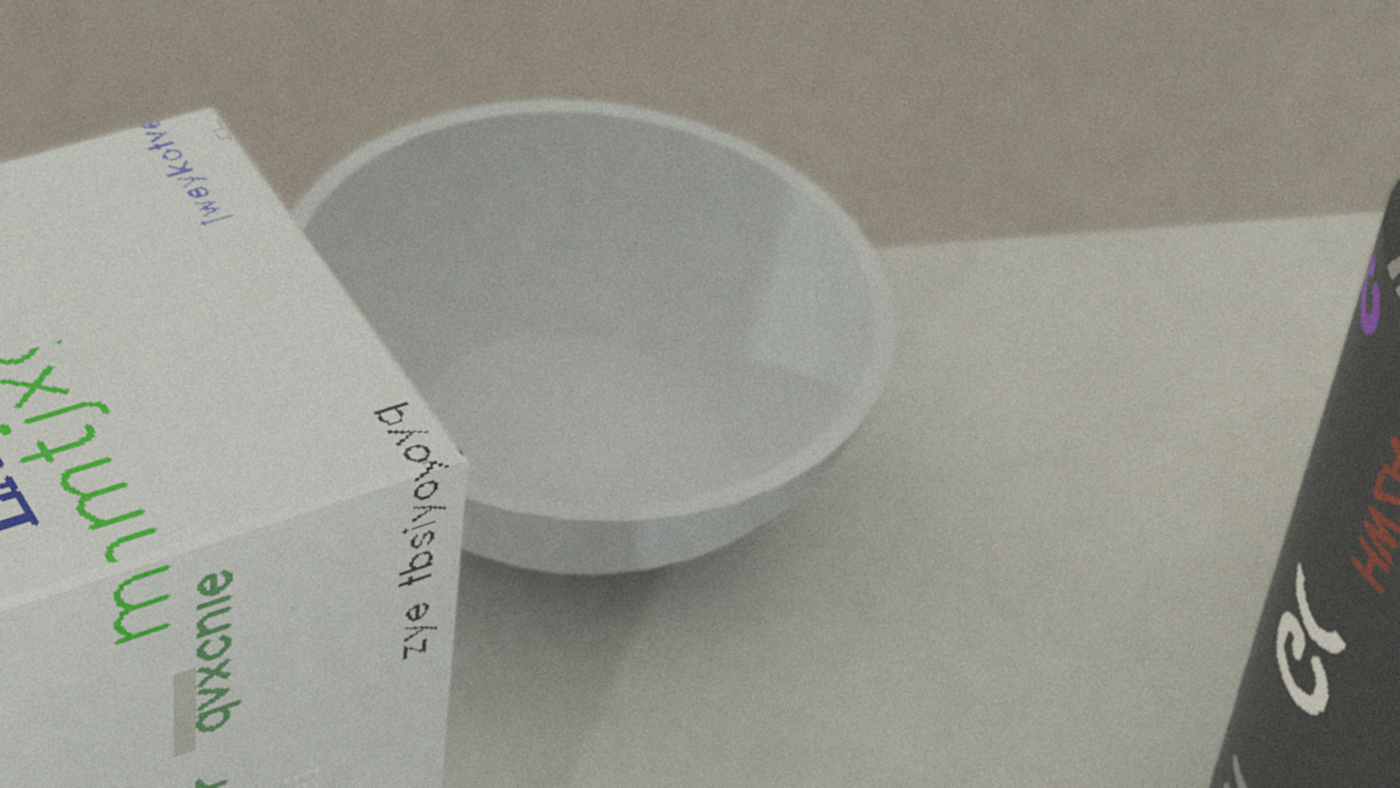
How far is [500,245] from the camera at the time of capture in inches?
21.72

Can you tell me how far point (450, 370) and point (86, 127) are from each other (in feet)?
1.285

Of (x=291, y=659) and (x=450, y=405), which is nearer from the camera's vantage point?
(x=291, y=659)

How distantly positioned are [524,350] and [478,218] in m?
0.022

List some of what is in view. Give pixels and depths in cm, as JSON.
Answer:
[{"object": "bowl", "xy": [610, 321], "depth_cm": 55.3}]

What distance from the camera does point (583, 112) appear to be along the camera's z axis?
54.7 centimetres

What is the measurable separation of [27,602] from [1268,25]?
0.680m

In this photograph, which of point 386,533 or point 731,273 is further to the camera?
point 731,273

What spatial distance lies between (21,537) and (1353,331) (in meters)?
0.151

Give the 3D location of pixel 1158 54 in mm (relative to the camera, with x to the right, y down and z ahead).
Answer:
(126, -93, 976)

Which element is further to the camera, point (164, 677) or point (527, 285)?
point (527, 285)

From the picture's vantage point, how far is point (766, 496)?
19.39 inches

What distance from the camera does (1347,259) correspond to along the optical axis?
59.2cm

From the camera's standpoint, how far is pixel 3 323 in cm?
37.4

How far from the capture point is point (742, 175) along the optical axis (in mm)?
545

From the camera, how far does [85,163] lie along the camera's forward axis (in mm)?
394

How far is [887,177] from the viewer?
98.6 centimetres

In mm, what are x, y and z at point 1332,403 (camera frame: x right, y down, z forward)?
(73, 1, 409)
